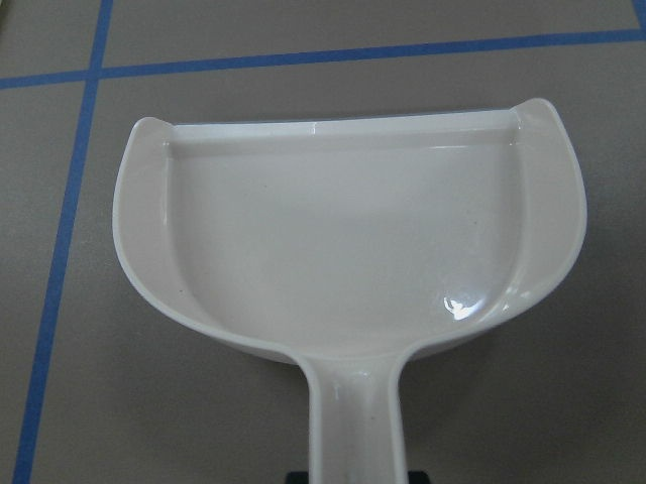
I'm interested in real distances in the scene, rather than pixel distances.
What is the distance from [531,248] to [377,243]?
8.2 centimetres

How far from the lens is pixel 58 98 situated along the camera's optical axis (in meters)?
0.337

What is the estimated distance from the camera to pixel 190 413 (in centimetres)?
25.4

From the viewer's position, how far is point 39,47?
356 mm

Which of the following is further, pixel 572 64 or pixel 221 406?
pixel 572 64

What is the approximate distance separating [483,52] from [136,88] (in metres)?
0.243

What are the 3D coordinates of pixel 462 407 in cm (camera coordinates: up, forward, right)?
(-8.5, 24.4, 7.2)

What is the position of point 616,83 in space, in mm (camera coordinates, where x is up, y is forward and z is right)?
(105, 303, 190)

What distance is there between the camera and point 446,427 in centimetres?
24.1

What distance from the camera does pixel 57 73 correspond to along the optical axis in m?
0.345

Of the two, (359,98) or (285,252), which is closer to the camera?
(285,252)

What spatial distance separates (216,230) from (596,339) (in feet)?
0.715

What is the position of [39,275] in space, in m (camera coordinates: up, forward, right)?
(-0.019, 0.290, -0.176)

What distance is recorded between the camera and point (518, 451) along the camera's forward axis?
0.235 meters

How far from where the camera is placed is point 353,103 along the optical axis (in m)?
0.314

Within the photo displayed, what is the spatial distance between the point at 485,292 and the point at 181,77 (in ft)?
0.825

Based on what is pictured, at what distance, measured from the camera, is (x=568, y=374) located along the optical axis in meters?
0.245

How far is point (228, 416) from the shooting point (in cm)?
25.2

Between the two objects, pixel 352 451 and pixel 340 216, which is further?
pixel 340 216

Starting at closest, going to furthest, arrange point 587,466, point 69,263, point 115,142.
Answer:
point 587,466 < point 69,263 < point 115,142

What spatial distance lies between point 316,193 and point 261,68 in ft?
0.371

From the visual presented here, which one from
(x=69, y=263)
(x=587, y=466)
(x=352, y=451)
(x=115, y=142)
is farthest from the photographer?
(x=115, y=142)

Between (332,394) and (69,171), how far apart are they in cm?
25.6
